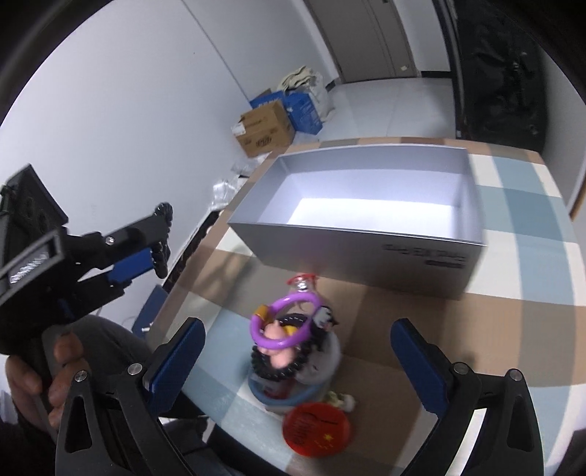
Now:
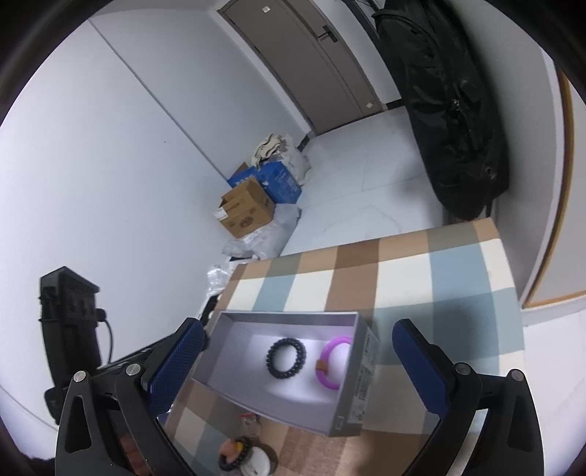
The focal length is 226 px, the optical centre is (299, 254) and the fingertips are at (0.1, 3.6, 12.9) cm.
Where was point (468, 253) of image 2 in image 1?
[522, 166]
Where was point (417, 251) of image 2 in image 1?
[480, 152]
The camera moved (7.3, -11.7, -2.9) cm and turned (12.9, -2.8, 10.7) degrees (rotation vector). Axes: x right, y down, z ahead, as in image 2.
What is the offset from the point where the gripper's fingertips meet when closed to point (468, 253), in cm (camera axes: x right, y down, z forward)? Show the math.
Match in image 1: (522, 166)
Lens distortion: too large to triangulate
Depth ~ 18.9 cm
Right of the camera ~ 17.8 cm
Down from the camera ~ -0.1 cm
From the fingertips = (right, down, depth) - fingertips = (17.8, -0.1, 18.9) - (0.1, 3.6, 12.9) = (17.7, -3.7, 6.0) cm
If I closed now, would that point be between the fingertips? no
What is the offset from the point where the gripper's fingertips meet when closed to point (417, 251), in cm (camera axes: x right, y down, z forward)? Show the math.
Match in image 1: (480, 152)
Lens distortion: too large to triangulate
Depth ~ 23.3 cm
Right of the camera ~ 13.5 cm
Down from the camera ~ -0.3 cm
From the fingertips = (right, down, depth) - fingertips = (13.5, -0.3, 23.3) - (0.1, 3.6, 12.9) = (13.4, -3.9, 10.4) cm
If I closed now, would that point be between the fingertips? no
